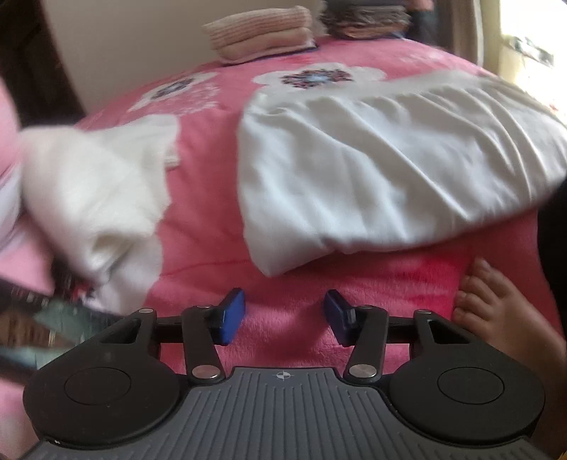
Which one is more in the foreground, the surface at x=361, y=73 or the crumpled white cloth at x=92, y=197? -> The crumpled white cloth at x=92, y=197
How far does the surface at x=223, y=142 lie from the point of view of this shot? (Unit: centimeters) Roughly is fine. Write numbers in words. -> Twenty-eight centimetres
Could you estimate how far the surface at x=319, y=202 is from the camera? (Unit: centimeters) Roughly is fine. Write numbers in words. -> Seventeen centimetres
